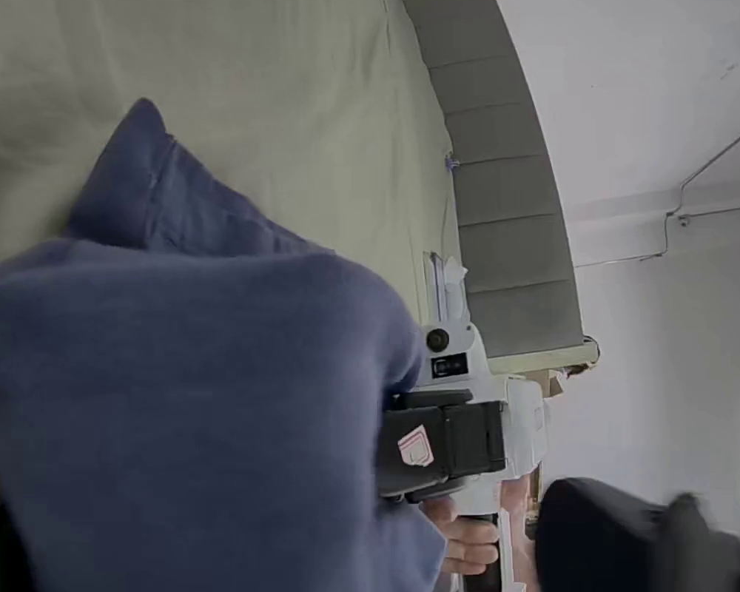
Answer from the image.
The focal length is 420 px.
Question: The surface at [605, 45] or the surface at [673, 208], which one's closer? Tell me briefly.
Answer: Going with the surface at [605, 45].

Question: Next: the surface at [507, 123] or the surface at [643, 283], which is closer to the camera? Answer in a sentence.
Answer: Pretty sure it's the surface at [507, 123].

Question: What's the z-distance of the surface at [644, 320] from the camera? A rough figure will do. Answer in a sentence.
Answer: Its depth is about 449 cm.

